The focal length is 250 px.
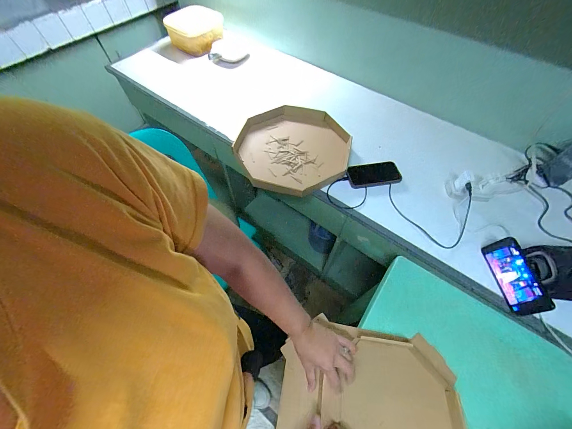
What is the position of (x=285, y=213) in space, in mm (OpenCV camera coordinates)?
(-1, -7, 1230)

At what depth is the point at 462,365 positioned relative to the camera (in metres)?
0.547

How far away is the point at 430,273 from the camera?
0.639 metres

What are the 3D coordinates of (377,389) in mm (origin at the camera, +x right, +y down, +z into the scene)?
(189, 361, 516)

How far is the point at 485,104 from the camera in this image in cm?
85.2

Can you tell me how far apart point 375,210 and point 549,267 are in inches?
14.94

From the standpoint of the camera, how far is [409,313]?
1.971 feet

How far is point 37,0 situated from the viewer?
57.84 inches

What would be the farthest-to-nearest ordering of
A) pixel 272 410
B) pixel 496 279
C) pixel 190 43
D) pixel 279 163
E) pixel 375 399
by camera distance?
1. pixel 190 43
2. pixel 272 410
3. pixel 279 163
4. pixel 496 279
5. pixel 375 399

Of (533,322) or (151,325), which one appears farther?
(533,322)

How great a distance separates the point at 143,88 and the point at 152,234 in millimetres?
1163

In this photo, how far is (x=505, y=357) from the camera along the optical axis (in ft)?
1.773

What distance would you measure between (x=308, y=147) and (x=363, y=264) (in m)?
0.642

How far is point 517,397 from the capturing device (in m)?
0.507

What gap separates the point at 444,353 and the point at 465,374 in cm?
5.1

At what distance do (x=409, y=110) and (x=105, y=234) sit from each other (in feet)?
3.722

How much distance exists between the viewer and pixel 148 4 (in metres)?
1.586

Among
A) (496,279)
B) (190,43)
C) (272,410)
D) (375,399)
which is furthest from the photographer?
(190,43)

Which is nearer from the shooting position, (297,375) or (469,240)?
(297,375)

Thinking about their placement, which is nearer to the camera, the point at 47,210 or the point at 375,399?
the point at 47,210

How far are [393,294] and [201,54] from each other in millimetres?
1363

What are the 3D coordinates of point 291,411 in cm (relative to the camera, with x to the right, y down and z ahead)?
(1.0, 39.3, 49.8)

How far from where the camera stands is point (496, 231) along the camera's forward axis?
67.3 cm
